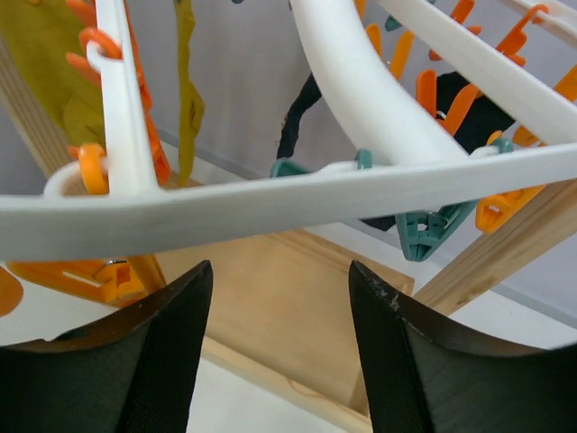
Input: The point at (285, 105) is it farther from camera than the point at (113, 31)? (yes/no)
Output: yes
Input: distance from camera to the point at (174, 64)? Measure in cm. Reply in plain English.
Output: In this image, the depth of the point at (174, 64) is roughly 60.6cm.
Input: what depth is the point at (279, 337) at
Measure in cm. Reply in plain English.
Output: The camera's distance to the point at (279, 337) comes out to 52.3cm.
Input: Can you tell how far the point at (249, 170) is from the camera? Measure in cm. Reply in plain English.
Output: The point at (249, 170) lies at roughly 71.8cm from the camera.
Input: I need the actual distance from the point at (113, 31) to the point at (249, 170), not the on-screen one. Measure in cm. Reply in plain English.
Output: The 3D distance between the point at (113, 31) and the point at (249, 170) comes to 59.8cm.
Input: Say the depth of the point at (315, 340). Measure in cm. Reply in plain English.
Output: The distance between the lens and the point at (315, 340) is 52.8cm.
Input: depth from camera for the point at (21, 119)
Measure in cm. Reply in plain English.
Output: In this image, the depth of the point at (21, 119) is roughly 39.7cm.
